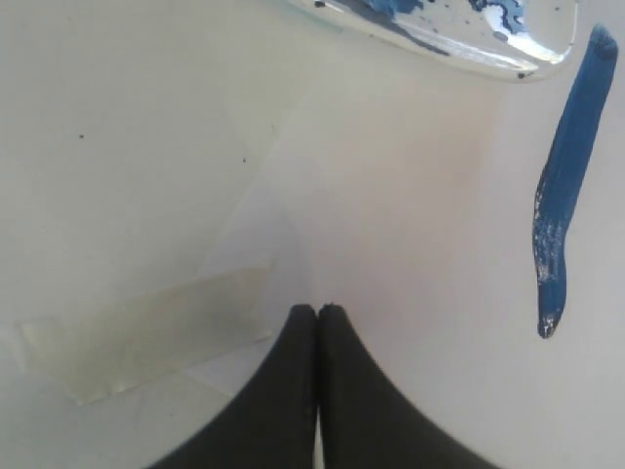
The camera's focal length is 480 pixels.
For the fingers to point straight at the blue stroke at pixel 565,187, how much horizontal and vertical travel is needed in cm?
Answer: 8.8 to the right and 2.0 up
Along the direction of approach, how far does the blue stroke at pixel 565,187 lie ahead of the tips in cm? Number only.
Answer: 6.2
